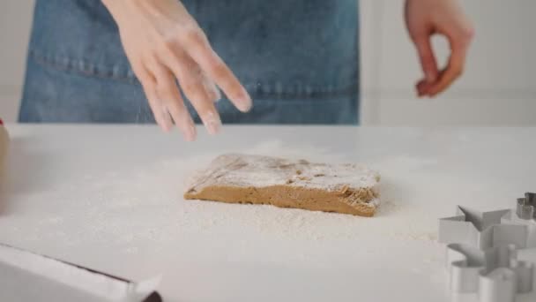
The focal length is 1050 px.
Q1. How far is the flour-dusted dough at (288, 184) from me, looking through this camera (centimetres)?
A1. ~98.8 cm.

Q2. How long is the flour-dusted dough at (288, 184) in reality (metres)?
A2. ~0.175 m.

